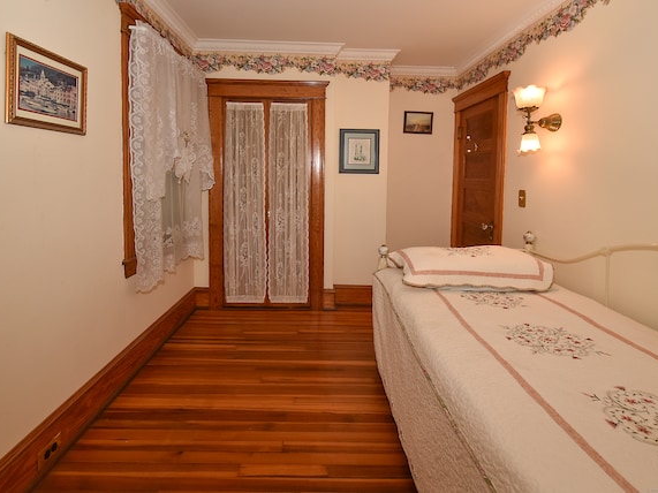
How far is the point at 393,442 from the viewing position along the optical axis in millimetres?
2152

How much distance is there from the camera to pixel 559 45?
2.82 m

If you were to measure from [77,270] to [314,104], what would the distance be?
273 centimetres

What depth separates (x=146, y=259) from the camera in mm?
2721

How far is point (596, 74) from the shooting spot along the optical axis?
8.04 feet

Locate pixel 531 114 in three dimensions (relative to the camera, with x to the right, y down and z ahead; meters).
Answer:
(1.43, -0.93, 3.15)

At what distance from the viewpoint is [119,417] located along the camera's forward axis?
231 cm

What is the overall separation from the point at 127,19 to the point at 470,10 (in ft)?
7.55

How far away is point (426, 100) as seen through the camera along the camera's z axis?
184 inches

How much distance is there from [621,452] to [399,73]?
4266 mm

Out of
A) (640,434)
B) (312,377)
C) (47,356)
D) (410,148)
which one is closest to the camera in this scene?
(640,434)

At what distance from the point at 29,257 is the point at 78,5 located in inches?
49.0

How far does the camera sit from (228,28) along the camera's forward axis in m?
3.62

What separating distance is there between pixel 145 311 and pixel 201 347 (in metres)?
0.53

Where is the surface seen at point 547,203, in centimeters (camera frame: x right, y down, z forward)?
(145, -29, 296)

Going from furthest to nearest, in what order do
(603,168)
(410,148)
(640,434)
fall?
(410,148) → (603,168) → (640,434)

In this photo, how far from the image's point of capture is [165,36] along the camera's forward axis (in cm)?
325

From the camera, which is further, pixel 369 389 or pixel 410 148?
pixel 410 148

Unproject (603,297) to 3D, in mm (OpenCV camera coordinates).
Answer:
(1475, 276, 2413)

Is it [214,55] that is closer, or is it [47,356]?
[47,356]

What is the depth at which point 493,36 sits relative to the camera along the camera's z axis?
3.67m

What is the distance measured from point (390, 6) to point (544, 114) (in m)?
1.30

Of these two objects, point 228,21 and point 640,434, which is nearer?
point 640,434
